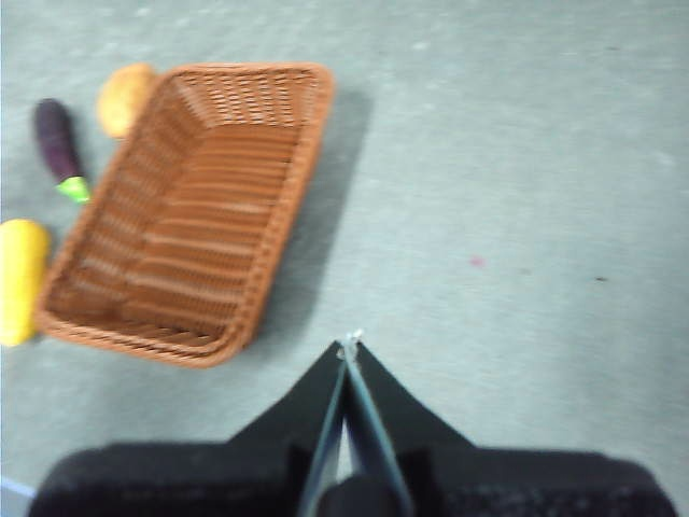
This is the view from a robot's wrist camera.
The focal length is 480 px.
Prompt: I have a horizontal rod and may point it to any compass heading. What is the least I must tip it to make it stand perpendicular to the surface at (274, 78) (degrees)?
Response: 14°

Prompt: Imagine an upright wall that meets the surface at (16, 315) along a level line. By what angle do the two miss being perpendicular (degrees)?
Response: 44°

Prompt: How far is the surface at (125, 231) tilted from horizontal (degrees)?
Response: 78°

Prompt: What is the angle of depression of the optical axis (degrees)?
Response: 60°

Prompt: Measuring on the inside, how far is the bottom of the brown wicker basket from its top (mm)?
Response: 60 mm

